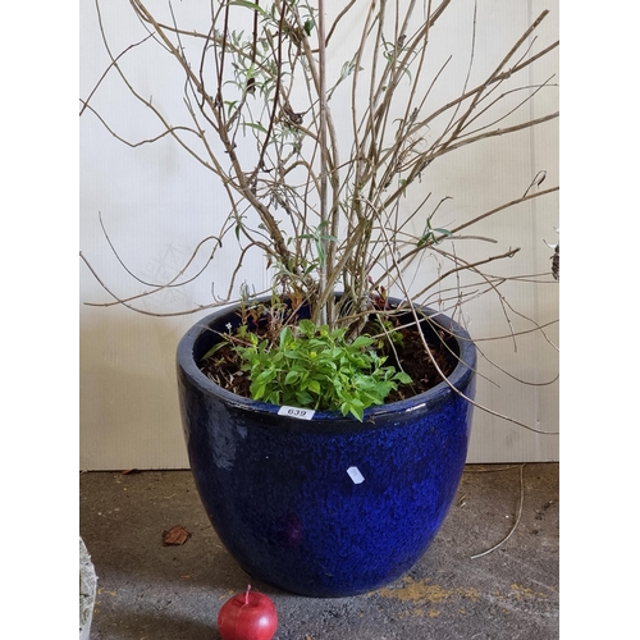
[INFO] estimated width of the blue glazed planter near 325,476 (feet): 1.3
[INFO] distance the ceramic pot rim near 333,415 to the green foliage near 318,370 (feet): 0.2
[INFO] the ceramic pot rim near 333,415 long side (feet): 1.3
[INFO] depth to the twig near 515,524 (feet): 6.0
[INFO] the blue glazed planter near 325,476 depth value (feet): 4.9
